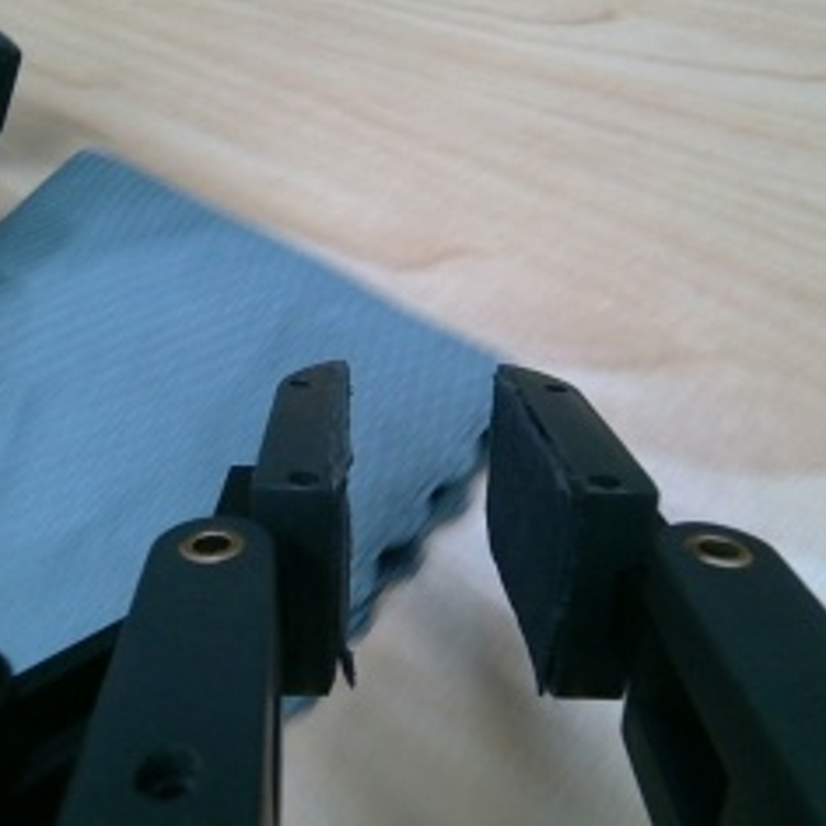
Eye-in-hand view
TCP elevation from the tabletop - 26 millimetres
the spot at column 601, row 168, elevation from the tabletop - 0 millimetres
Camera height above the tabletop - 124 millimetres
